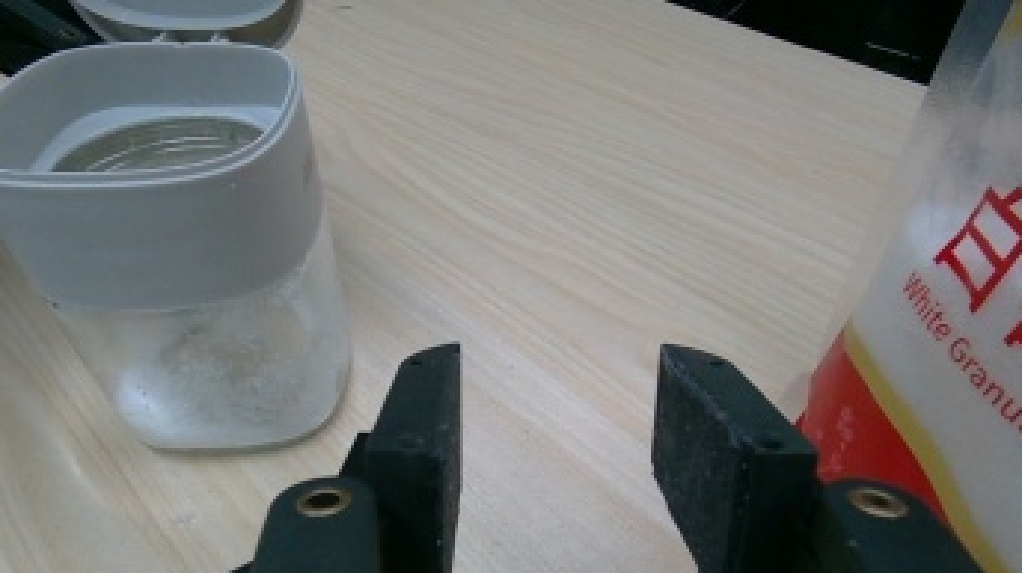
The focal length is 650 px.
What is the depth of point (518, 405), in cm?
23.0
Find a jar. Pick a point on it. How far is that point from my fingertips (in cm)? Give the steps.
Where the fingertips would meet: at (555, 393), depth ≈ 11.2 cm
Jar: at (173, 236), depth ≈ 14.6 cm
Forward = object depth - fingertip depth = 14.6 - 11.2 = 3.4 cm
Right of the fingertips ≈ -8.4 cm
Down from the fingertips ≈ -3.4 cm
Total distance = √(forward² + right² + down²) = √(3.4² + (-8.4)² + (-3.4)²) = 9.7 cm
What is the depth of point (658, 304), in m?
0.270
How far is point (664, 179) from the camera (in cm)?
33.8
